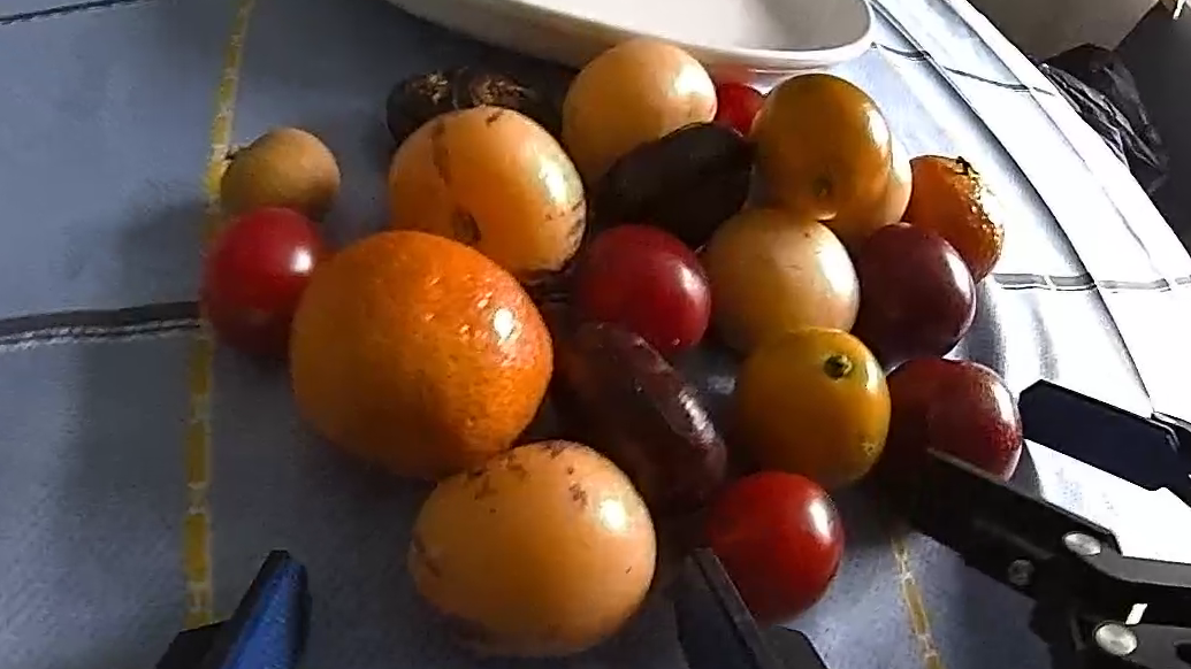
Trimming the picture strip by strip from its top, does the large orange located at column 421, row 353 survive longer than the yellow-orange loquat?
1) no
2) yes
1
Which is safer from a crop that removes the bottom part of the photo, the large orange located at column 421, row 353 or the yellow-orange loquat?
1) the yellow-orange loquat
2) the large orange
2
